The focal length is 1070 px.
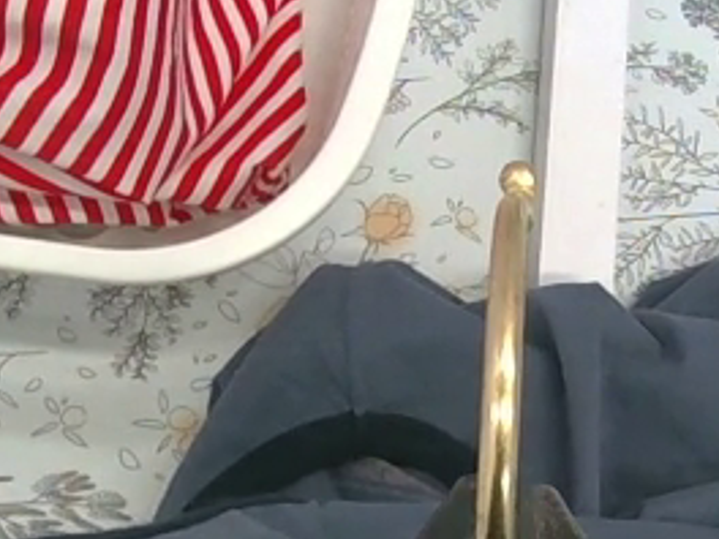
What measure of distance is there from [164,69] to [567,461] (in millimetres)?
172

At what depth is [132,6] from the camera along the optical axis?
328mm

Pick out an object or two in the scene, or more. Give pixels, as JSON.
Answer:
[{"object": "yellow hanger", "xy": [507, 330]}]

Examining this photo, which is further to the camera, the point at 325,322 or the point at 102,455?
the point at 102,455

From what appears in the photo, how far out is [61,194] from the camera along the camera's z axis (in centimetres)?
35.6

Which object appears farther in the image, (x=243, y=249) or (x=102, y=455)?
(x=102, y=455)

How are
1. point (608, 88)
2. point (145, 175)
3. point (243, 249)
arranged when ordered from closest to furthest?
point (243, 249) < point (145, 175) < point (608, 88)

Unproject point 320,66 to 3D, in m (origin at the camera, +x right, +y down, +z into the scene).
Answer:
(-0.013, -0.073, 0.406)

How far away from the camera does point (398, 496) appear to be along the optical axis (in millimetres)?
350

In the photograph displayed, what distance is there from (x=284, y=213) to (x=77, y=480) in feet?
0.44

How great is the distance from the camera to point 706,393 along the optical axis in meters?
0.34

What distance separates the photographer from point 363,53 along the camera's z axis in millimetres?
330

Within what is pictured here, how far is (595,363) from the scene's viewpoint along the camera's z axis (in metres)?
0.34

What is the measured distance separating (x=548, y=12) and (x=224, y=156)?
0.473 feet

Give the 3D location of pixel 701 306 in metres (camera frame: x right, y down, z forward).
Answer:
(0.127, 0.013, 0.386)

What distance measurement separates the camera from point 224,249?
31.3cm

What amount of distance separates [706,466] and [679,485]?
0.01 m

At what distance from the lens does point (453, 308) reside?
0.36m
